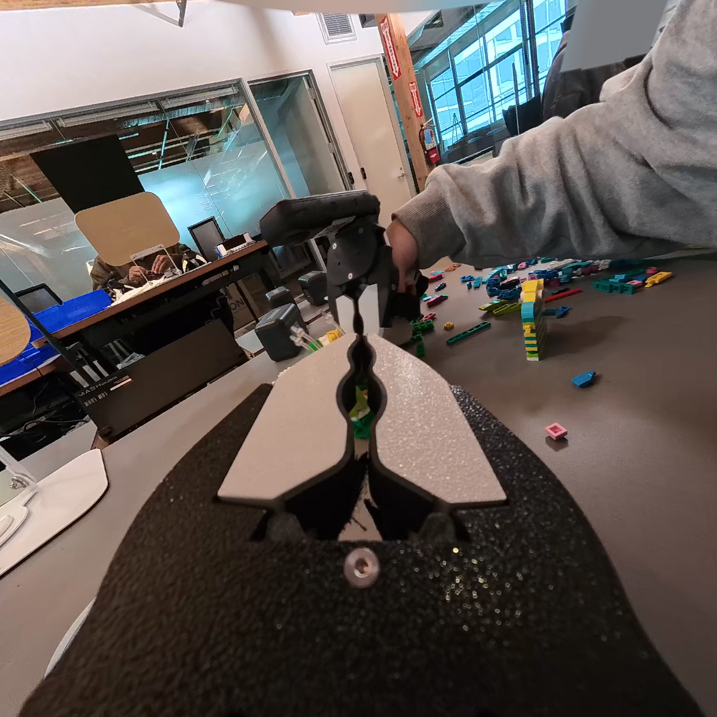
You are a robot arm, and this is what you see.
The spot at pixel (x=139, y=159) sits 3.06 metres from the camera.
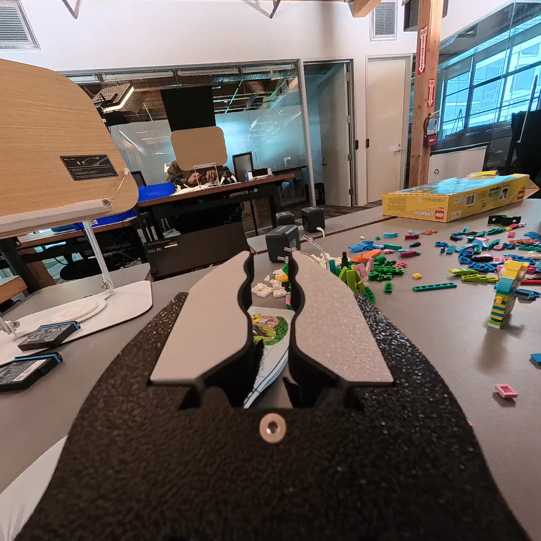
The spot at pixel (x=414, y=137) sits 3.14 metres from the camera.
